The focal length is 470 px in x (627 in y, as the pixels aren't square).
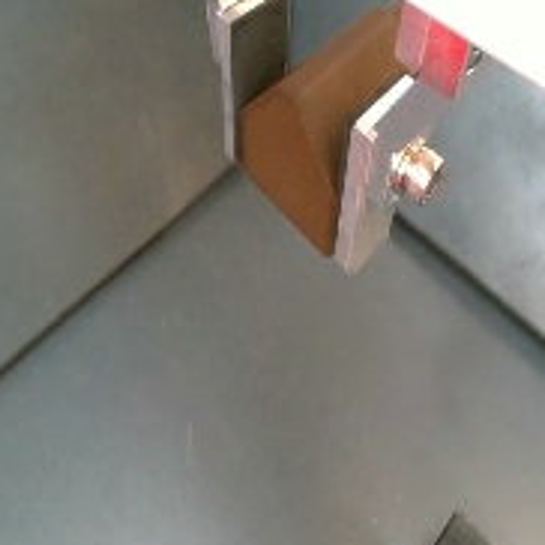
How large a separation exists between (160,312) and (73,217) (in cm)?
6.4

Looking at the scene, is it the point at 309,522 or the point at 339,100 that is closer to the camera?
the point at 339,100

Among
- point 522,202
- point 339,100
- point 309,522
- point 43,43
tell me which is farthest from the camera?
point 522,202

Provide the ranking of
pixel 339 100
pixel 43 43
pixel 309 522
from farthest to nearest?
pixel 43 43, pixel 309 522, pixel 339 100

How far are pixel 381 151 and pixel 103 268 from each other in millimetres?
211

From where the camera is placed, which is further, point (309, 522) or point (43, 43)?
point (43, 43)

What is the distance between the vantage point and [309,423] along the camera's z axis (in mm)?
254

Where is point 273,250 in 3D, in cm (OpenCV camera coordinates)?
(0.1, -1.1, 30.7)

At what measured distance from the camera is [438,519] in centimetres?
23.5

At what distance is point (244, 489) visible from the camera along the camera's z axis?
0.774ft

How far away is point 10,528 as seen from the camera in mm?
220

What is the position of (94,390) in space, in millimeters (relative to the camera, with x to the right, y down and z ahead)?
(-97, 48, 254)

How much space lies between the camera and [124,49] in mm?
278

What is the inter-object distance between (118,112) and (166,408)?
13.4 centimetres

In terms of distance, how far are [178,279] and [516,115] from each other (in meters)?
0.221

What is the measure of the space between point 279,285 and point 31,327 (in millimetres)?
143

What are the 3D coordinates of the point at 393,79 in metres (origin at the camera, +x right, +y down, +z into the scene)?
(0.037, -0.044, 0.142)

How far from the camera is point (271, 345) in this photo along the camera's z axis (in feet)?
0.901

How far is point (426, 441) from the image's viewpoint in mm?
254

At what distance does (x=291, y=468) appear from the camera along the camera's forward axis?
0.243m

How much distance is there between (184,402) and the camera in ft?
0.836

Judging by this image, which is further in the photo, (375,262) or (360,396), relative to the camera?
(375,262)

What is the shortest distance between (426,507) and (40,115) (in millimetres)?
257
